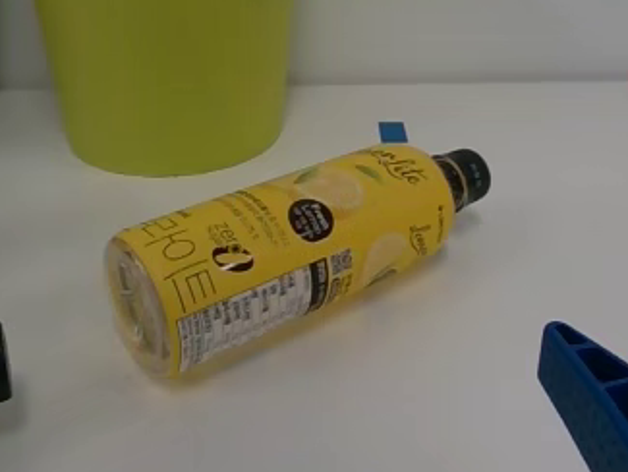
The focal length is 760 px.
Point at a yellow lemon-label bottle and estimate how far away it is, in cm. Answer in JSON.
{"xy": [292, 258], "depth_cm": 31.8}
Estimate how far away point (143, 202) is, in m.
0.468
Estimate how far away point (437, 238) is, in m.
0.371
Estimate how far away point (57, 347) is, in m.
0.343
